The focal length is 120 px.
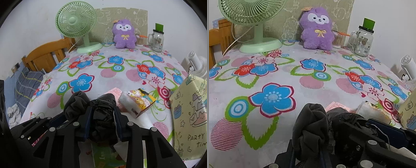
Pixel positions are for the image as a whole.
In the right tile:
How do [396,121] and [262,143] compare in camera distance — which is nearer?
[262,143]

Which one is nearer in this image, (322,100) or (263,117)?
(263,117)

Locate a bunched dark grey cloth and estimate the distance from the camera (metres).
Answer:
(311, 130), 0.103 metres

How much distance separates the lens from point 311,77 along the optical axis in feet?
0.957

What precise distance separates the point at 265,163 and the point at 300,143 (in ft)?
0.212

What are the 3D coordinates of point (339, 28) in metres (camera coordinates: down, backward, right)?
(-0.296, -0.589, 0.140)

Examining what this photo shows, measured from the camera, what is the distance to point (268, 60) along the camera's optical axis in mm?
346

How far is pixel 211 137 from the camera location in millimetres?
123

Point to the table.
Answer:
(268, 152)

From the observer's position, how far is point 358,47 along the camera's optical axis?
0.521 m

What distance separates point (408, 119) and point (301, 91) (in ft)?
0.750

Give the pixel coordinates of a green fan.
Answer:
(254, 10)

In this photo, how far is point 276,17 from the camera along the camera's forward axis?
1.647 feet

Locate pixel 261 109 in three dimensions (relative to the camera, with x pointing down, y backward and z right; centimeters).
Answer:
(3.9, -18.7, -8.3)

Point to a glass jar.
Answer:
(362,40)

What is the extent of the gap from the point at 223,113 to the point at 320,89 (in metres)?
0.192

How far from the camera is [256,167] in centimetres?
10.8

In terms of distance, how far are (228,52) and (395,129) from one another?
549mm

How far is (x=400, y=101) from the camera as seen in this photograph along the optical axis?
288 mm

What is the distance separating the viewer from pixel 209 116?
15.2cm

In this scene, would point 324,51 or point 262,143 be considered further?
point 324,51

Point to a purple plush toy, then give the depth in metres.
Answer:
(317, 30), 0.457 metres
